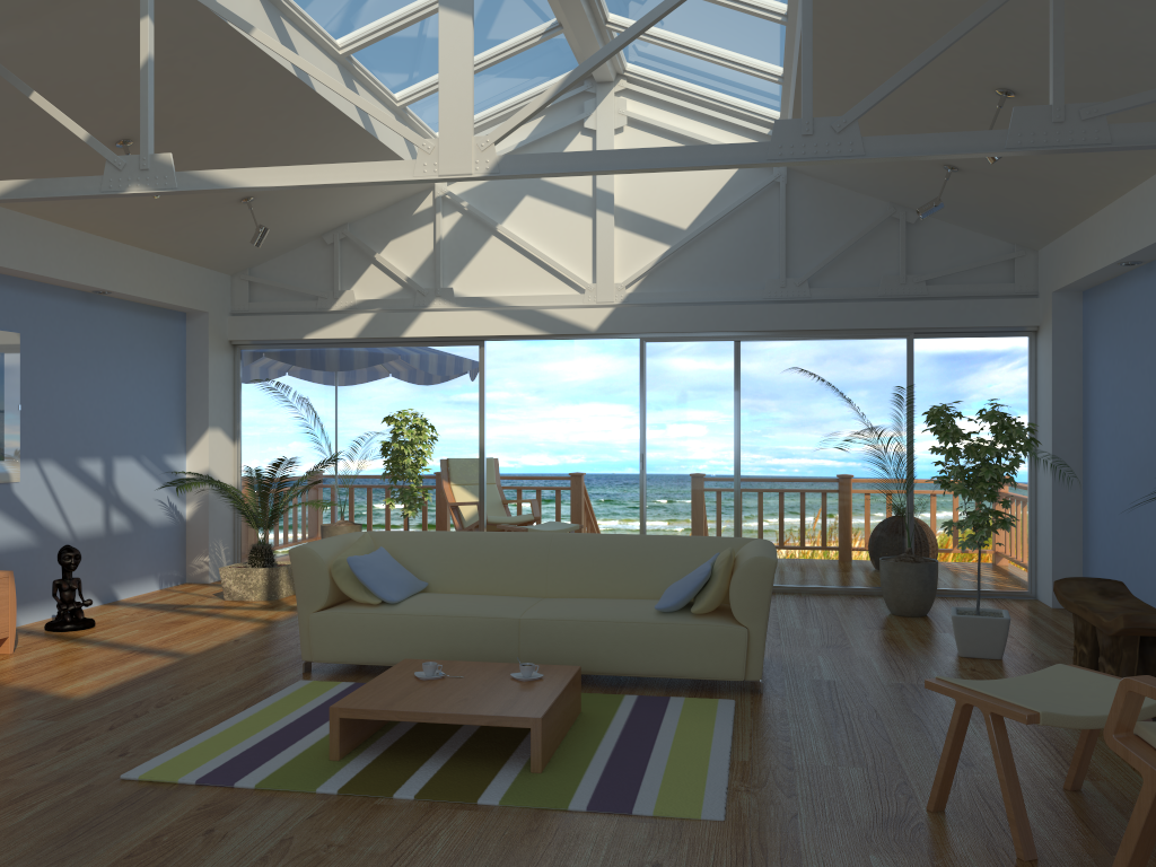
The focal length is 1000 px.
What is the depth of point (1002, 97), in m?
4.839
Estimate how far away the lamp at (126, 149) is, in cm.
572.9
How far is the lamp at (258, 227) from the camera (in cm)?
710.7
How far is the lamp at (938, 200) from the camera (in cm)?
629.0
